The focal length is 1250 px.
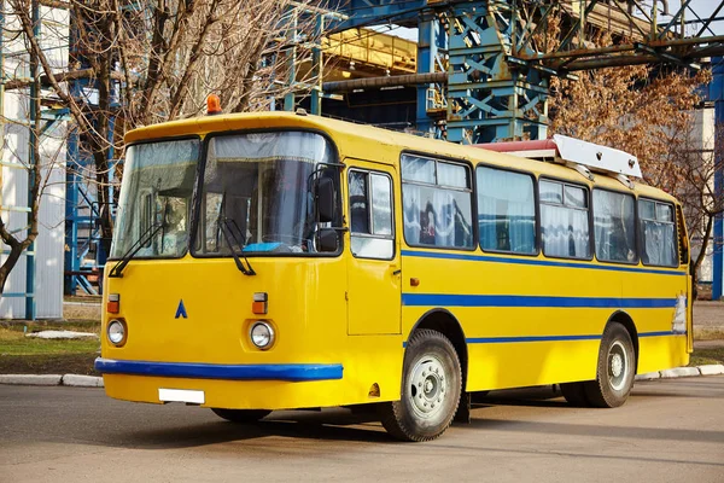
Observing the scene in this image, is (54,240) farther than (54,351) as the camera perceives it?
Yes

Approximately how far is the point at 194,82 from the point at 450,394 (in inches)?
378

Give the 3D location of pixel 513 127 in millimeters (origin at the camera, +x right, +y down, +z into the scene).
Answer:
(2602, -1959, 21406)

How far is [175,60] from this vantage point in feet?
60.9

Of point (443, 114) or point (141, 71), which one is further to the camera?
point (443, 114)

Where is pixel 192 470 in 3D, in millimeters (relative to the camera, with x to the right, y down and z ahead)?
(-1269, 1712, 9328)

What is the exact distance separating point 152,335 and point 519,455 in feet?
10.7

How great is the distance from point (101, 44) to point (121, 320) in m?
7.98

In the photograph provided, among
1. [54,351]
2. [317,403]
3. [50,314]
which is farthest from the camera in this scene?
[50,314]

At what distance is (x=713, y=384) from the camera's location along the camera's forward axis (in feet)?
60.6

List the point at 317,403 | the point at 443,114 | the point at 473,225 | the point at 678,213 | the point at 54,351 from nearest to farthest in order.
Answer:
the point at 317,403, the point at 473,225, the point at 678,213, the point at 54,351, the point at 443,114

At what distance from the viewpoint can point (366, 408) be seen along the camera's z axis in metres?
11.1

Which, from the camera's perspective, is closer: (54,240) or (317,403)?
(317,403)

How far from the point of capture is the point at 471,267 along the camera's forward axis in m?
12.3

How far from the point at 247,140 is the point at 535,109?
1269 centimetres

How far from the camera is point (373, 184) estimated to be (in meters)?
11.0

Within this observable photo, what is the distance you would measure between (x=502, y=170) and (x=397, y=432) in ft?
10.9

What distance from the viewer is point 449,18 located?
72.2 ft

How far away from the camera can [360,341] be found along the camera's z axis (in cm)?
1053

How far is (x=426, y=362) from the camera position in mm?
11430

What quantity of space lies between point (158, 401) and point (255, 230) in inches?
65.8

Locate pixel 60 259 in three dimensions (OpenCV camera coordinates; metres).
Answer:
(-8.25, 0.48, 34.16)

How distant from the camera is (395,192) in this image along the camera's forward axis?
36.7 ft
